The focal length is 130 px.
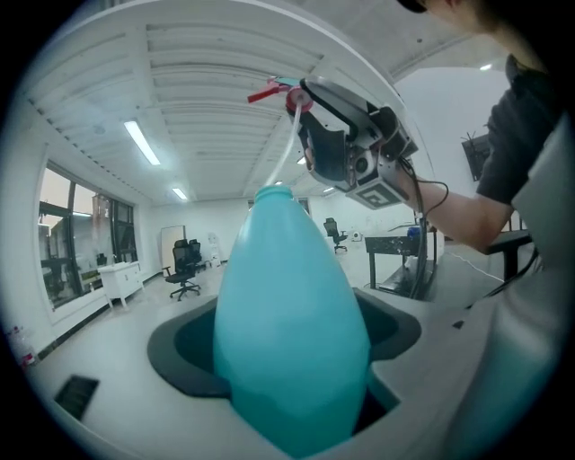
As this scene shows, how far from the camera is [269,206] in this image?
0.089 meters

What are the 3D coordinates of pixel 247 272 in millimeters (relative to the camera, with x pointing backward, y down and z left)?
(-62, 22, 20)

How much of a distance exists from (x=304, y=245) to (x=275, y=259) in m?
0.016

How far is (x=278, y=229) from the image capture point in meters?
0.075

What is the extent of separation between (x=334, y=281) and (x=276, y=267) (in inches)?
1.14

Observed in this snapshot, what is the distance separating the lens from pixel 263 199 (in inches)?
3.75

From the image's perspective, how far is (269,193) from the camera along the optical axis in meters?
0.096

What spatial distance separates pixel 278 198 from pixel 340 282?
0.066m

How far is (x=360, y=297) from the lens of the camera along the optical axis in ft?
0.241

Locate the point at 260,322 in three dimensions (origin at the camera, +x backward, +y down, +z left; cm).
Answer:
(-5.1, 4.1, 1.2)

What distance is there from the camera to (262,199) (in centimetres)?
9.6

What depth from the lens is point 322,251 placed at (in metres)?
0.071

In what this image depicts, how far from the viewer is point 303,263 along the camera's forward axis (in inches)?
2.51

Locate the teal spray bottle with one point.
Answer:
(292, 342)

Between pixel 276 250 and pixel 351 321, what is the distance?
5.0 centimetres
